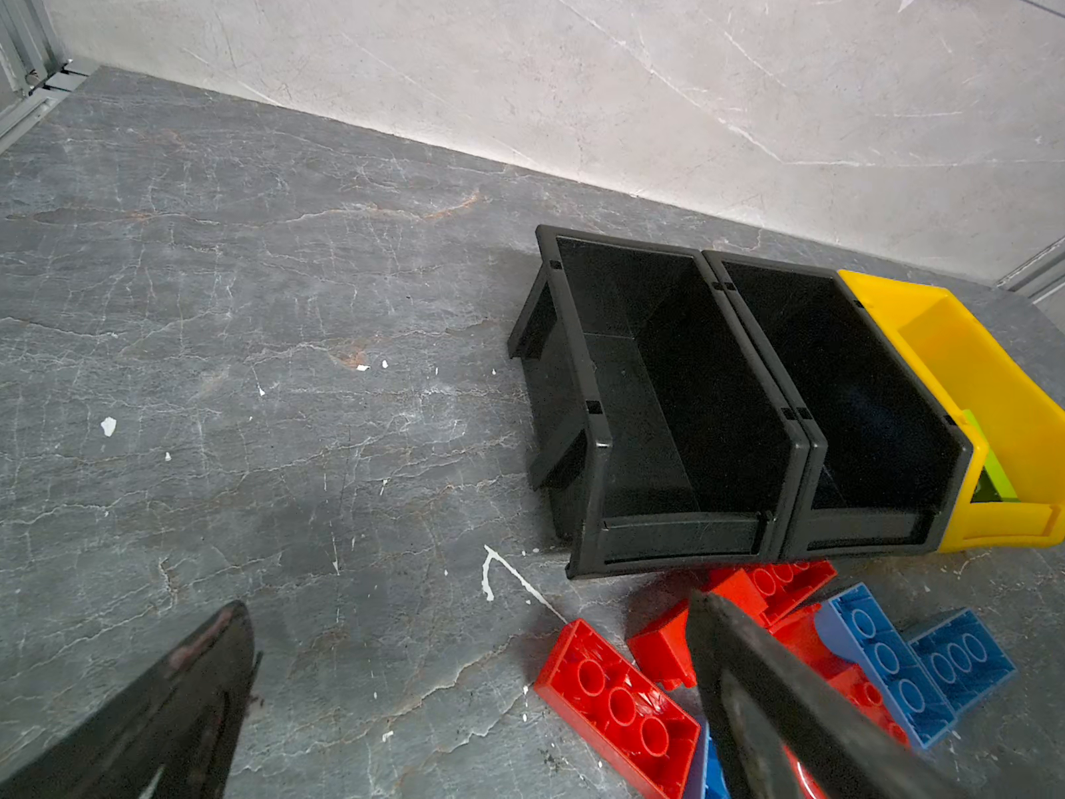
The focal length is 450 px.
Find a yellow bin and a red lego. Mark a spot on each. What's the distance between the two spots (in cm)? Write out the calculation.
Yellow bin: at (968, 353), depth ≈ 34.4 cm
Red lego: at (613, 706), depth ≈ 20.0 cm
Difference across the image ≈ 35.3 cm
Depth difference = 34.4 - 20.0 = 14.4 cm
Straight-line distance = √(difference across the image² + depth difference²) = √(35.3² + 14.4²) = 38.1 cm
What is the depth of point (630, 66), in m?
0.43
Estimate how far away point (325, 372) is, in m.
0.28
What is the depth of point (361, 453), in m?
0.25
